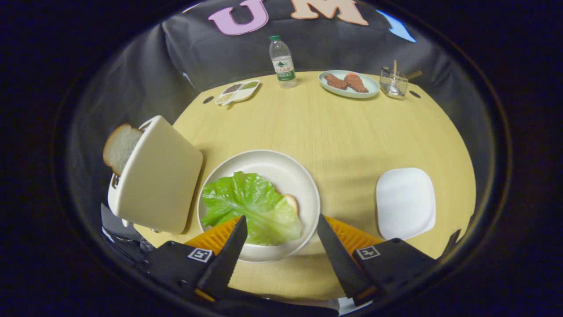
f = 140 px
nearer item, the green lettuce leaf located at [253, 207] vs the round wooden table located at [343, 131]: green lettuce leaf
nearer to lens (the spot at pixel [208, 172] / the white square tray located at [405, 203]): white square tray located at [405, 203]
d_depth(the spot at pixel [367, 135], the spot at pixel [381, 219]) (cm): 10.3
